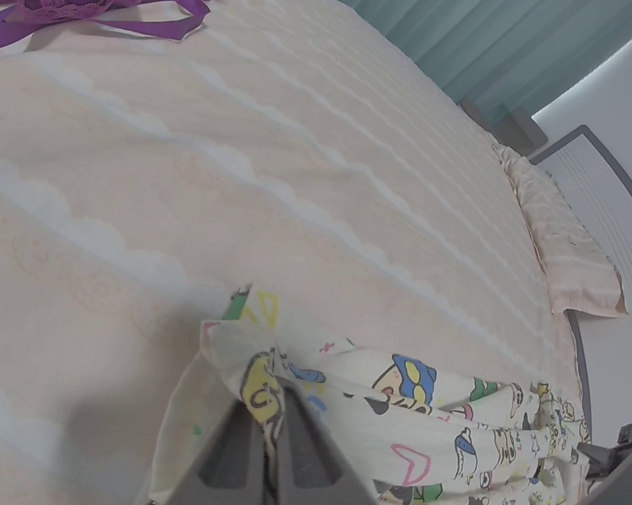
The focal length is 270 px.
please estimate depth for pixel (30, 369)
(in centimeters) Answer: 5.6
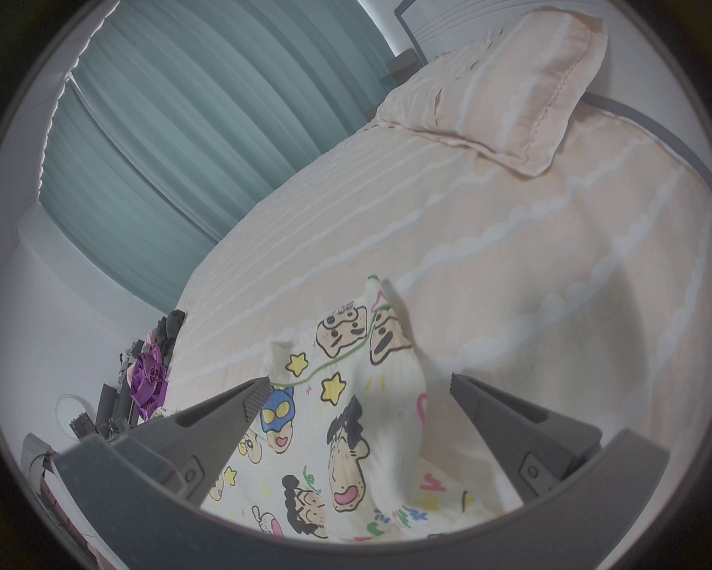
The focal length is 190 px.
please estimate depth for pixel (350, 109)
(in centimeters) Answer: 92.3
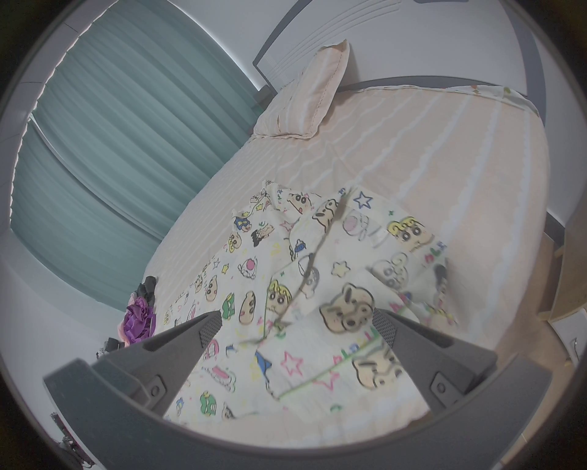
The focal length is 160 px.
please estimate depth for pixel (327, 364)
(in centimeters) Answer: 11.3
